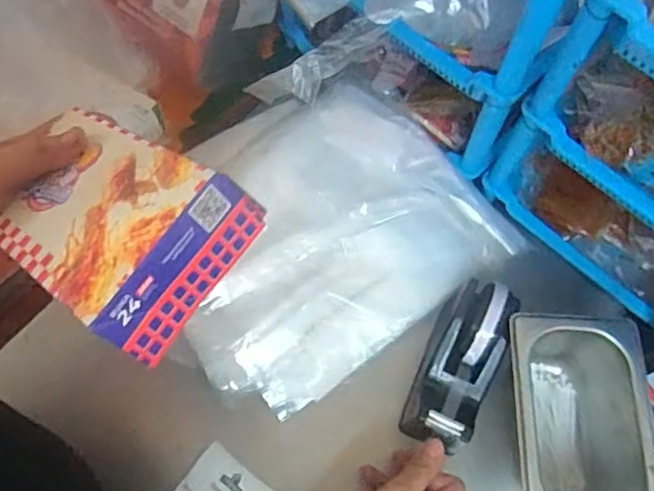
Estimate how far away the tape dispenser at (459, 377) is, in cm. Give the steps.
Opposite edges: (491, 281), (426, 440)
Real size ≈ 15.9 cm
Size in pixels = sqrt((491 - 426)^2 + (440 - 281)^2) = 172 px
Focal length ≈ 600 px
Depth = focal length * real size / size in pixels = 600 * 15.9 / 172 = 55.5 cm
